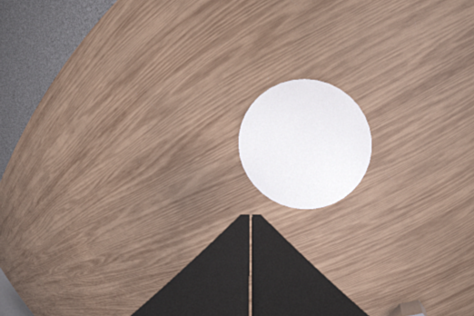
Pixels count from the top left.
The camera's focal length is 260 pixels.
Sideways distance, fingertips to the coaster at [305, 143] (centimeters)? 4.1 centimeters right.
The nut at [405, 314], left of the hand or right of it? Right.
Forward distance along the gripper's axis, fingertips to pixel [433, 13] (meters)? Roughly 0.093 meters.
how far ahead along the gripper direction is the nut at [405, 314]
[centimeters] Roughly 3.7 centimeters.
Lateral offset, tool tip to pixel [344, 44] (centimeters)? 6.8 centimeters right.
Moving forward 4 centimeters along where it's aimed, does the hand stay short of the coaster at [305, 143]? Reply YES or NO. YES.
